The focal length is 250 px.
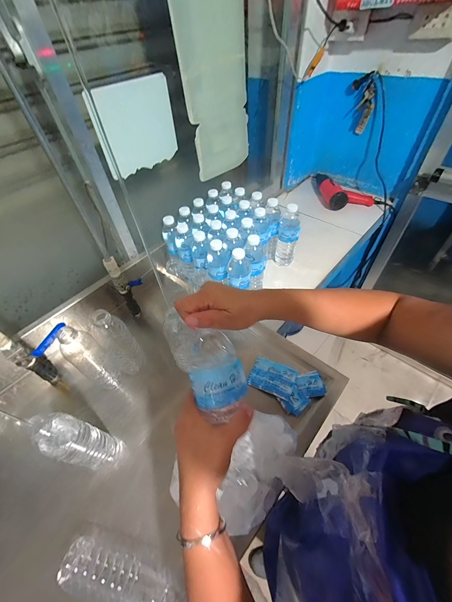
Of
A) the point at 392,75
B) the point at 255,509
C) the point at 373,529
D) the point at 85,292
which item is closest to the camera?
the point at 373,529

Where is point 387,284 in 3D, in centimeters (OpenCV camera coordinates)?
(126.3, -12.8, 197.6)

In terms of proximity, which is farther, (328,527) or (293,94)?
(293,94)

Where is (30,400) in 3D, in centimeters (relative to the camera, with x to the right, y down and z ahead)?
(-47.4, 24.3, 60.2)

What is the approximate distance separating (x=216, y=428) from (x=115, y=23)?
1.023 meters

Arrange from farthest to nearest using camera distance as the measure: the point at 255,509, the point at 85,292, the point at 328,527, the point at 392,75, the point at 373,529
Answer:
the point at 392,75, the point at 85,292, the point at 255,509, the point at 328,527, the point at 373,529

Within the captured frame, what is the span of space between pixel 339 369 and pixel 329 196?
978mm

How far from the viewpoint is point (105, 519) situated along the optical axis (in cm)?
44.3

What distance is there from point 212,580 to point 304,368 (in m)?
0.413

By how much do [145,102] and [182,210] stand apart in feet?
0.839

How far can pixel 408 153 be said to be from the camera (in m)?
0.948

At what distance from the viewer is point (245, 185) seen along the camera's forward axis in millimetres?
1271

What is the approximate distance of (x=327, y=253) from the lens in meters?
0.910

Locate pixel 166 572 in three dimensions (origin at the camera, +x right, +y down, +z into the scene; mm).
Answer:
(-93, 424, 381)

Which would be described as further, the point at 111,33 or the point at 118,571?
the point at 111,33

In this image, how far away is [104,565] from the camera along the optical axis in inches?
15.01

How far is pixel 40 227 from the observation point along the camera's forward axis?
744 millimetres

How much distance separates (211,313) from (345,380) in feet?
1.367

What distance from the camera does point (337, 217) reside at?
3.330 ft

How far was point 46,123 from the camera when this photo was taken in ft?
2.047

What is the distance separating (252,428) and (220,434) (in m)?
0.183

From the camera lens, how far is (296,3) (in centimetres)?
74.9

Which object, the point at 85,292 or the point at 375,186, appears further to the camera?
the point at 375,186
